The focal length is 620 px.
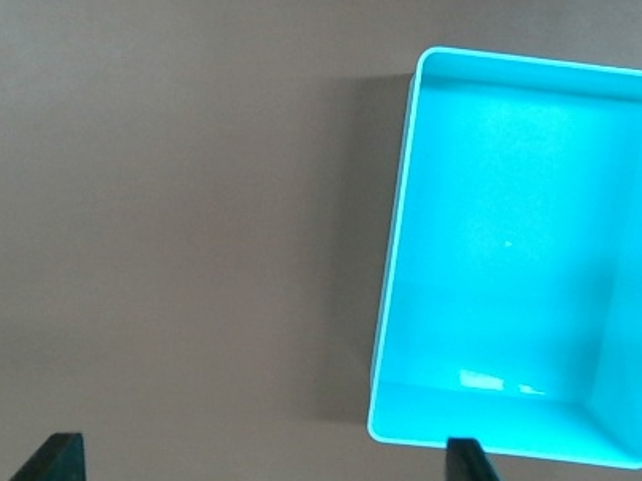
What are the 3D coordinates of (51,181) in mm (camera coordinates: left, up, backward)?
(254, 55, -573)

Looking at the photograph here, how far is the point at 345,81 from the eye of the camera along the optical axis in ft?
1.82

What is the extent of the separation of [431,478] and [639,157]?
1.220ft

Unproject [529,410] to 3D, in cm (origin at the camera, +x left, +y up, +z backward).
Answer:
(-19.8, -16.1, -58.7)

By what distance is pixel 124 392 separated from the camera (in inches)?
24.12

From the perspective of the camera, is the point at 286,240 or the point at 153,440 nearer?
the point at 286,240

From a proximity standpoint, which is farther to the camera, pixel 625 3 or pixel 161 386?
pixel 161 386

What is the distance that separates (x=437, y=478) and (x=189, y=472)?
25.2 cm

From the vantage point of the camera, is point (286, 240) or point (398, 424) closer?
point (398, 424)

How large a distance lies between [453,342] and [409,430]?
0.11m

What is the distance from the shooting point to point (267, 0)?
54.2 cm

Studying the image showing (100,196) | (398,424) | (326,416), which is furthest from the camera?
(326,416)

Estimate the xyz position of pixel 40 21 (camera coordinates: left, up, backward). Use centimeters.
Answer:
(25.4, 19.9, -54.6)

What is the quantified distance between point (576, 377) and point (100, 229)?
48.3 cm

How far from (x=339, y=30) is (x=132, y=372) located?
0.38 meters

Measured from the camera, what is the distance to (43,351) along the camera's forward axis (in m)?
0.60

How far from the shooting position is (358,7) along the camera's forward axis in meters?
0.54

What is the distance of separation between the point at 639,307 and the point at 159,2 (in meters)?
0.51

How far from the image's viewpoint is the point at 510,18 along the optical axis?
54.5 centimetres

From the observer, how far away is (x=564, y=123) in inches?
22.12

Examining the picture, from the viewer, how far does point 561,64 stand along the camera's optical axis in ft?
1.46

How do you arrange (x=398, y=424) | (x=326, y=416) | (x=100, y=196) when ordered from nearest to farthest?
(x=398, y=424) < (x=100, y=196) < (x=326, y=416)

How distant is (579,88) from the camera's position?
52.8cm
